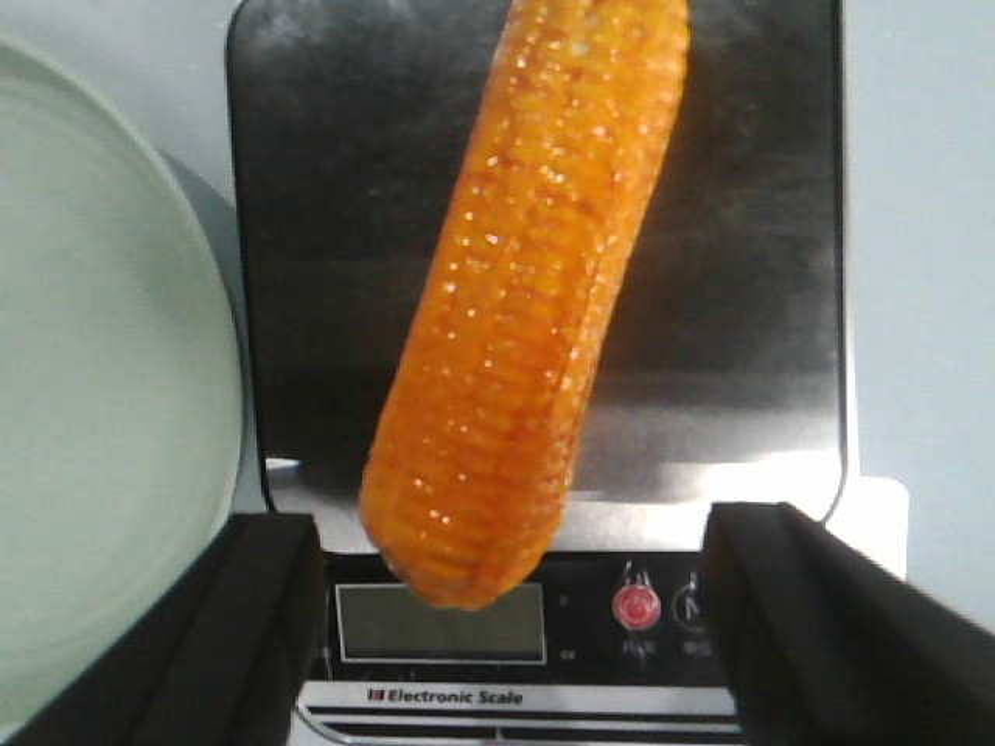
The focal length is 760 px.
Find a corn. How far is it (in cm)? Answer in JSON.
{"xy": [468, 473], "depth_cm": 13.8}
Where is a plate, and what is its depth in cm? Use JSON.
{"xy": [122, 373], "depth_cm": 22.4}
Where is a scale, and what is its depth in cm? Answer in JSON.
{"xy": [720, 397], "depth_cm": 17.1}
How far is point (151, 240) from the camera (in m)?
0.217
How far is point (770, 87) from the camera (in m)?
0.165
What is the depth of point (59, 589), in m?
0.231
